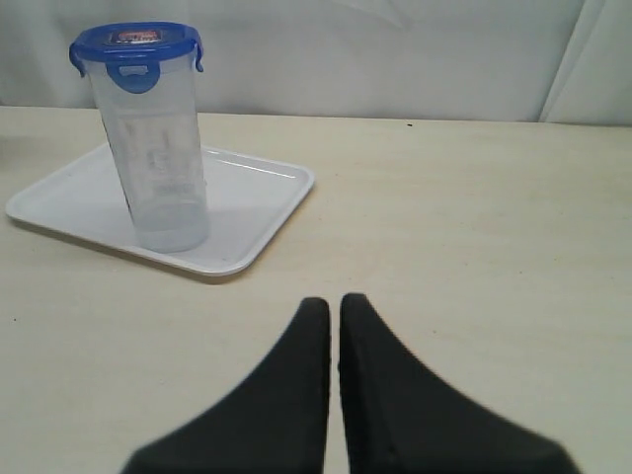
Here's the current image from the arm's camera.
- which one is more distant the spot at (362, 343) or the spot at (293, 62)
= spot at (293, 62)
- The spot at (551, 170) and the spot at (38, 320): which one is nearer to the camera?
= spot at (38, 320)
- Estimate, in the real 3D scene, the distance from the spot at (501, 298) to the spot at (38, 320). (in mm) Roughly is fine. Just the number.
= 360
- What's the as-the-crow-flies distance from the spot at (362, 343) to the spot at (293, 62) in mm? Roughly is fine. Just the number.
= 630
- depth from camera for the spot at (501, 298)
(in mm) Roughly is fine. Just the number.
= 401
- Say which is more distant from the camera: the spot at (530, 309) or the spot at (47, 363).
= spot at (530, 309)
